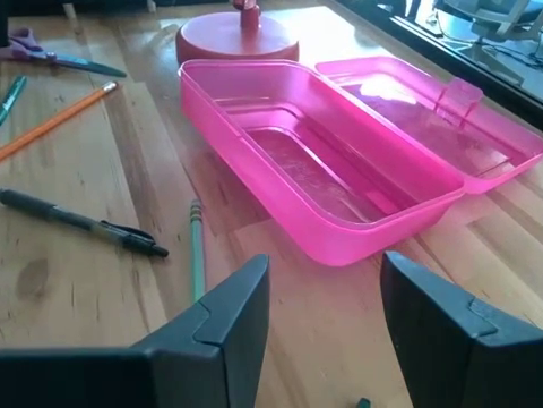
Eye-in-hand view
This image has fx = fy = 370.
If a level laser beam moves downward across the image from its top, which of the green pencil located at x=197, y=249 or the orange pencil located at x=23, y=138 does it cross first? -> the orange pencil
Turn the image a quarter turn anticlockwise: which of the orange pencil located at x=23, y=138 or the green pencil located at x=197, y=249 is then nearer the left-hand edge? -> the orange pencil
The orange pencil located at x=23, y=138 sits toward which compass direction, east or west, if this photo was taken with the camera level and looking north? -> west
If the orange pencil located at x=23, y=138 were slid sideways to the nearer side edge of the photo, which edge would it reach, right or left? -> left
